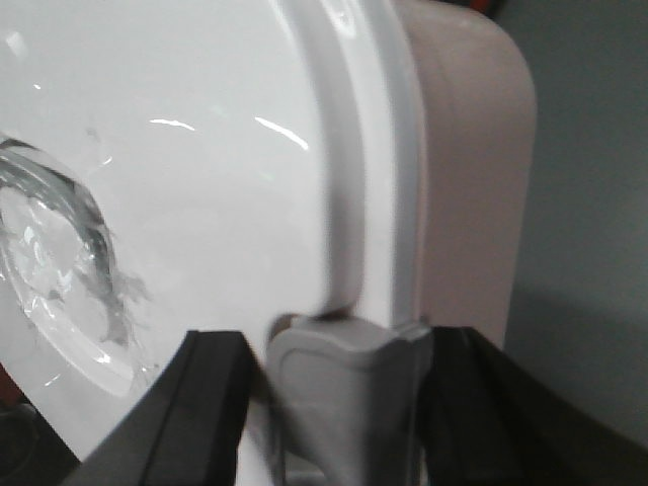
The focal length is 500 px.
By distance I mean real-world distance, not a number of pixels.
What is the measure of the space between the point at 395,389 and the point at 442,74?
6.4 centimetres

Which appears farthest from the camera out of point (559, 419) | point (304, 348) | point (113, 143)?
point (113, 143)

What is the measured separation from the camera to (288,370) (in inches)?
4.03

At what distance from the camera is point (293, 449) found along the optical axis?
10.9 centimetres

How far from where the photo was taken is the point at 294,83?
0.306 ft

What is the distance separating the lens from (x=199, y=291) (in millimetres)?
117

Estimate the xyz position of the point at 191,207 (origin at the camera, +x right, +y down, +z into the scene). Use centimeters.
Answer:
(-2.9, -0.4, 10.8)

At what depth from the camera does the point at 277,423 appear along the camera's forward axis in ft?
0.359

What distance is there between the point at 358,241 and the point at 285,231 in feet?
0.052

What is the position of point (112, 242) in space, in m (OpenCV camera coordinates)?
(-0.059, 0.005, 0.141)

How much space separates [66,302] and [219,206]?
105 mm

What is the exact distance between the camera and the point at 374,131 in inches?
3.78

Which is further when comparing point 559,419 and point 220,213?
point 220,213

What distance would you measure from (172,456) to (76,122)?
0.300 feet

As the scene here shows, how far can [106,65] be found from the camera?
0.109 metres

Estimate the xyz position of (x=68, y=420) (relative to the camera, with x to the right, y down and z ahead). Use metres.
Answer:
(-0.147, 0.112, 0.290)

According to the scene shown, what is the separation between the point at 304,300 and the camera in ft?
0.342

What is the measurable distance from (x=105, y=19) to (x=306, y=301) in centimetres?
7.1

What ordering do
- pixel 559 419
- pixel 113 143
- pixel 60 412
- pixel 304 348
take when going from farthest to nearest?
pixel 60 412
pixel 113 143
pixel 304 348
pixel 559 419

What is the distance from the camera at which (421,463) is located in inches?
3.98

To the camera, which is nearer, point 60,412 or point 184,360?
point 184,360
